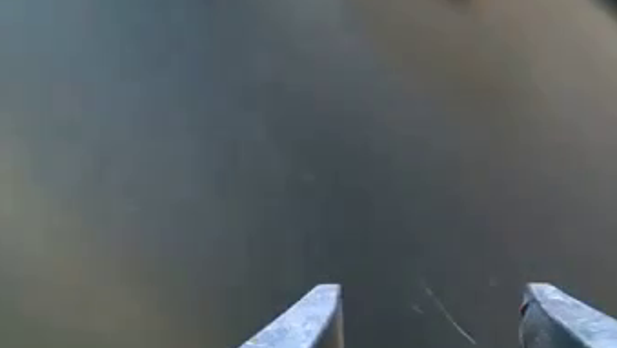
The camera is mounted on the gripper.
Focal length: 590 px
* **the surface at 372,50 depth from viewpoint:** 18.2 cm
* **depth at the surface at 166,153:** 16.8 cm
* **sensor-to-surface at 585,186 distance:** 17.0 cm
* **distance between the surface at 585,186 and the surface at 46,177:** 15.1 cm
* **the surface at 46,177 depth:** 16.5 cm
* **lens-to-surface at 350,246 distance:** 16.1 cm
